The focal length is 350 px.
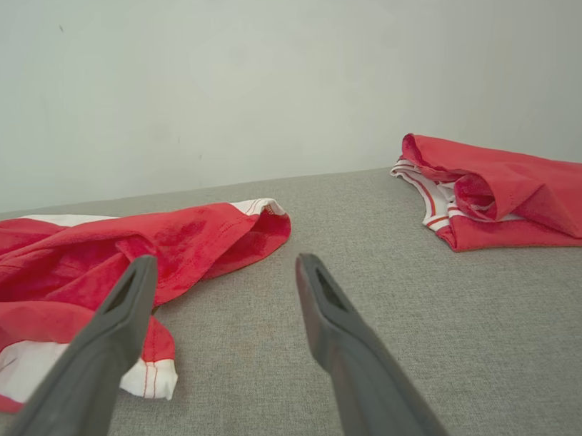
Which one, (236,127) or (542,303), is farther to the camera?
(236,127)

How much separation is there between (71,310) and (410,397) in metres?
0.210

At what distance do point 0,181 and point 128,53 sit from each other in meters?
0.392

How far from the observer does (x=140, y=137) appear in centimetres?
63.6

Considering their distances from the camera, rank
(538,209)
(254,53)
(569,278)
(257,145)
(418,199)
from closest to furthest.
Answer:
(569,278)
(538,209)
(418,199)
(254,53)
(257,145)

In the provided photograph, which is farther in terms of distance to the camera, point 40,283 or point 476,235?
point 476,235

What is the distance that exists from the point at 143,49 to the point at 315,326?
633 millimetres

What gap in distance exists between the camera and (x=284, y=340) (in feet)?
0.738

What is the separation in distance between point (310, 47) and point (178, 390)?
0.561 m

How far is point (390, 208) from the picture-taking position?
37.1 centimetres

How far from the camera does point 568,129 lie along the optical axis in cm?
67.9

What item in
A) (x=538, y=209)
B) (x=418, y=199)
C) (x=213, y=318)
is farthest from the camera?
(x=418, y=199)

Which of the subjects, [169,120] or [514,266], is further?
[169,120]

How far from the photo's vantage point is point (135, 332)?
0.079 m

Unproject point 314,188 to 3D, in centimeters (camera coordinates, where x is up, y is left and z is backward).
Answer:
(3.7, -2.6, -44.3)

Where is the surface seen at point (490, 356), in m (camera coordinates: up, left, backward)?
(-0.082, -0.116, -0.214)

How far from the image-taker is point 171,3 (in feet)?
1.829

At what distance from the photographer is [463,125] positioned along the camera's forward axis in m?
0.666

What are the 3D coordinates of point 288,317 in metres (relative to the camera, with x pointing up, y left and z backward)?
(-0.069, 0.002, -0.241)

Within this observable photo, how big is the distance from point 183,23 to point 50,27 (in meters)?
0.229

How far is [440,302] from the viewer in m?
0.251

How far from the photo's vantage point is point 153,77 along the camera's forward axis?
1.959 ft

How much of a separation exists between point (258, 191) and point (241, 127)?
0.782 feet
